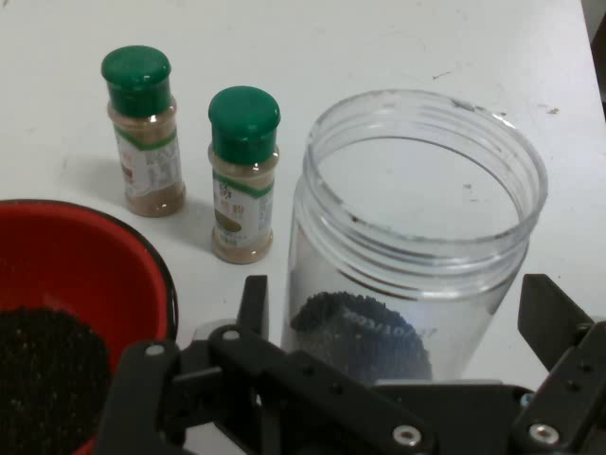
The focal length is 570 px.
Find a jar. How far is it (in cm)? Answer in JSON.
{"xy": [423, 279], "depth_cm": 13.4}
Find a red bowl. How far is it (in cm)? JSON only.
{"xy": [72, 260], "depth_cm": 29.6}
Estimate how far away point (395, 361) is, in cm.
15.6
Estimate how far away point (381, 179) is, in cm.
15.5
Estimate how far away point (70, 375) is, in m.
0.278
